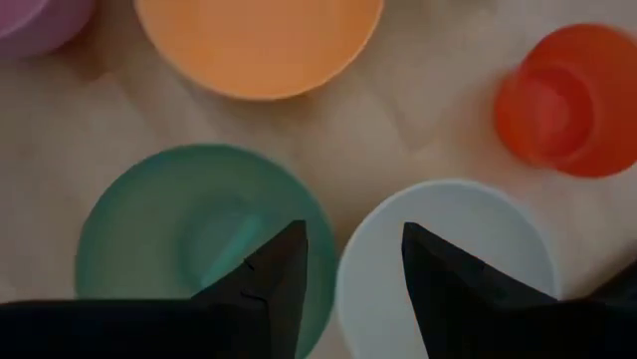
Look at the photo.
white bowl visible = yep
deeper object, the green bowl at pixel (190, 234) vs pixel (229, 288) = the green bowl at pixel (190, 234)
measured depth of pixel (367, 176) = 28.5 cm
